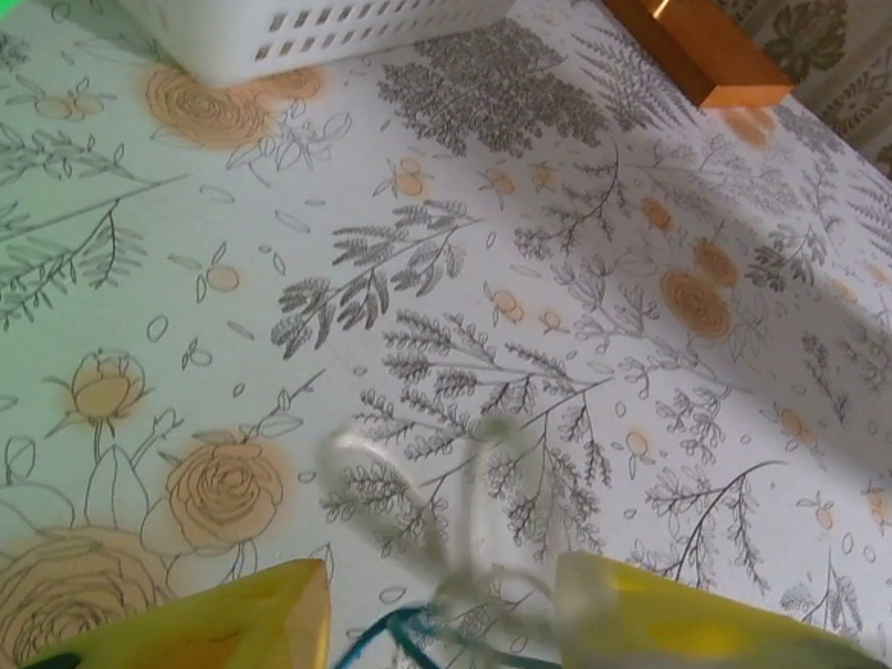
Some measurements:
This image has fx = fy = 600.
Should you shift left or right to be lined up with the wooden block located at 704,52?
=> Right, as far as I can tell.
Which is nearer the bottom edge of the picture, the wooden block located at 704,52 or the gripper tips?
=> The gripper tips are closer to the bottom edge than the wooden block located at 704,52.
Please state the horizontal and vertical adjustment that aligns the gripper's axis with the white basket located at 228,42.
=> The gripper should go 0.067 metres left and 0.083 metres up.
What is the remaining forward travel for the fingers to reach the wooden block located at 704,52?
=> It's 0.390 metres.
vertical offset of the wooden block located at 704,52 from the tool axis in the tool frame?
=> The up/down move of the end effector in its own frame that lines it up with the wooden block located at 704,52 is 0.090 metres up.
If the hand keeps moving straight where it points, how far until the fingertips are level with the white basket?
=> Around 0.146 metres to go.
